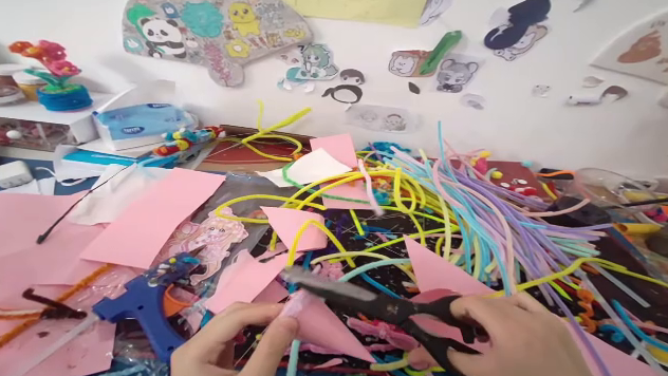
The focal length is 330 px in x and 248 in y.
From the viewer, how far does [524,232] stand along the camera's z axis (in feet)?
1.512

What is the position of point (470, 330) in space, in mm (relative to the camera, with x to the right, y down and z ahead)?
(108, 150, 291)

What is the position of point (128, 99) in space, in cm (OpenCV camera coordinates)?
(-35.2, -20.1, 53.8)

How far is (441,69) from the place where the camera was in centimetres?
54.9

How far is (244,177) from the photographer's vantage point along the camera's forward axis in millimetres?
511

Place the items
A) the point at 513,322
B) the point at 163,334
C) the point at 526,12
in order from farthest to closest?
the point at 526,12 > the point at 163,334 > the point at 513,322

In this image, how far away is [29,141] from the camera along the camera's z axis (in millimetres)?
606

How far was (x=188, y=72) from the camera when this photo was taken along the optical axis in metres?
0.585

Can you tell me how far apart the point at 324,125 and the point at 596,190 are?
1.930 feet

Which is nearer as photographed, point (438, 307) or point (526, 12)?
point (438, 307)

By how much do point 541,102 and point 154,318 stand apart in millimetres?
706

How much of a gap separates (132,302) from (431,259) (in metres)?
0.324

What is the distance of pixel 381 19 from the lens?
0.489m

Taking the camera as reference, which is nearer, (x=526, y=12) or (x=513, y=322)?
(x=513, y=322)

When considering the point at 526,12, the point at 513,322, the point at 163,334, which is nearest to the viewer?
the point at 513,322

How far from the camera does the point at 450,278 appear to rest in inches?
16.18

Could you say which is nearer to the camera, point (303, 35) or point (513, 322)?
point (513, 322)

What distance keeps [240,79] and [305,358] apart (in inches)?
21.87

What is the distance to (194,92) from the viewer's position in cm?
62.0

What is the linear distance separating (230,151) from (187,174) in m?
0.133

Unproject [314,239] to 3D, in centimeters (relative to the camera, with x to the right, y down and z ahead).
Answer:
(-2.6, 8.3, 42.5)

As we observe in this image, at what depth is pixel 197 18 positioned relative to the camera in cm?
49.5

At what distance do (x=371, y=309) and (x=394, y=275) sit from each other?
183 mm
